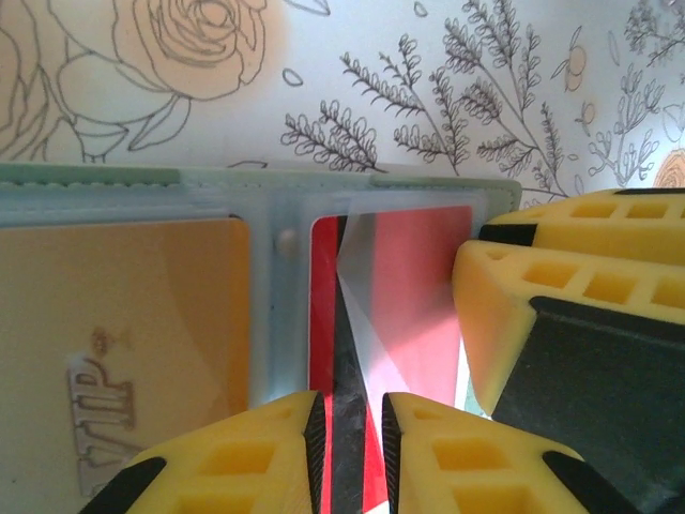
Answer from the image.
- What distance lies between the yellow-orange card seen at column 118, row 321 and the tips of the gripper?
Options: 3.2 cm | 8.6 cm | 1.9 cm | 5.2 cm
- 5.2 cm
- How far to the left or right of where the gripper is pointing is the red card seen at column 412, row 278?
- 1.6 cm to the right
- left or right of the jaws: the card holder seen at column 96, row 177
Options: right | left
- left
